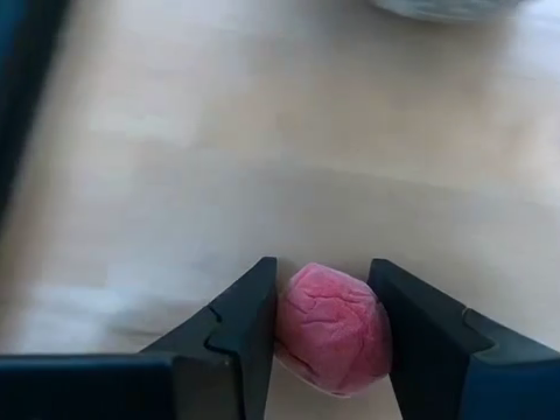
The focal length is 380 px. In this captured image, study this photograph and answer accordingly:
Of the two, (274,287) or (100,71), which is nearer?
(274,287)

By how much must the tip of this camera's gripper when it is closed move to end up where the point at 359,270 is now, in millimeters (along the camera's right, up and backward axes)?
(8, 2, -1)

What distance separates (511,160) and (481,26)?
0.05 meters

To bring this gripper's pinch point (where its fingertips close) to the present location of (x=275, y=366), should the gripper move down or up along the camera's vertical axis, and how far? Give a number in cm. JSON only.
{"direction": "down", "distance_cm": 2.2}

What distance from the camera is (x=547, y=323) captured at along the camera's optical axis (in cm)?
10.8

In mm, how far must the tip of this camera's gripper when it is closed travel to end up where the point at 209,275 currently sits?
35

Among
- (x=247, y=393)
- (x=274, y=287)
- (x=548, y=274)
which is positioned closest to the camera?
(x=247, y=393)

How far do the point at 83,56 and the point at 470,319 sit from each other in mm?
130

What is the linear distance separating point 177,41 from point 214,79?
0.02m

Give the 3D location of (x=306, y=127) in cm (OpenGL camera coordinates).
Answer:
(0.8, 2.6, -11.8)

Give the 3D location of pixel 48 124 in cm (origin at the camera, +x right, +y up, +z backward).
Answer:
(-7.0, 2.6, -11.6)

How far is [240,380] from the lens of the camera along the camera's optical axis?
61 millimetres

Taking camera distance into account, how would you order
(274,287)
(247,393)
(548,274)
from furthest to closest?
(548,274)
(274,287)
(247,393)

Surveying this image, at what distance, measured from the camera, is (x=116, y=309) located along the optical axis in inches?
4.19

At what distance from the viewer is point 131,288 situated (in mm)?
108

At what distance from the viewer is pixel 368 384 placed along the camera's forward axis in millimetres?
84

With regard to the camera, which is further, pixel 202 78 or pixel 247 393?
pixel 202 78

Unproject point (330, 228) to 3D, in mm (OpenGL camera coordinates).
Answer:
(15, -5, -112)

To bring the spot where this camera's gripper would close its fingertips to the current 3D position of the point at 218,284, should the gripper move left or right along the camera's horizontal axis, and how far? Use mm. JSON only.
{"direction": "left", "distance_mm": 33}

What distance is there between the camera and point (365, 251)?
0.365 ft

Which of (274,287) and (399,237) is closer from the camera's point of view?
(274,287)

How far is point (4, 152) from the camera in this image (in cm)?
11.2

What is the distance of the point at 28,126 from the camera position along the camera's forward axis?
11.6 cm

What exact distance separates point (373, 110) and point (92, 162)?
0.09 meters

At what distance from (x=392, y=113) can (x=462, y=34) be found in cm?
4.0

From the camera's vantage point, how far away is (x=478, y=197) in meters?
0.12

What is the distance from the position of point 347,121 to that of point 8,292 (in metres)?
0.11
